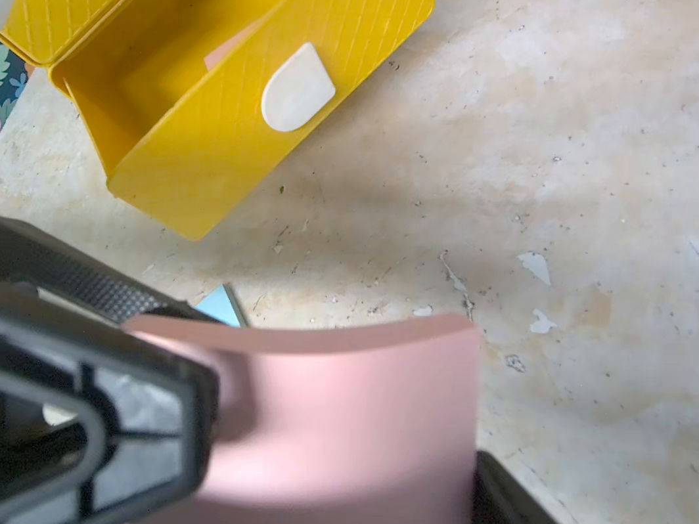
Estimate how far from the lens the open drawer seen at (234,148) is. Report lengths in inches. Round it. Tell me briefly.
The camera is 8 inches from the open drawer seen at (234,148).
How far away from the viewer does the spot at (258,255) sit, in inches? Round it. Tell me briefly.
Maybe 12 inches.
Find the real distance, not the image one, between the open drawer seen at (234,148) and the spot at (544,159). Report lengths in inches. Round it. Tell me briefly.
Estimated: 7 inches.
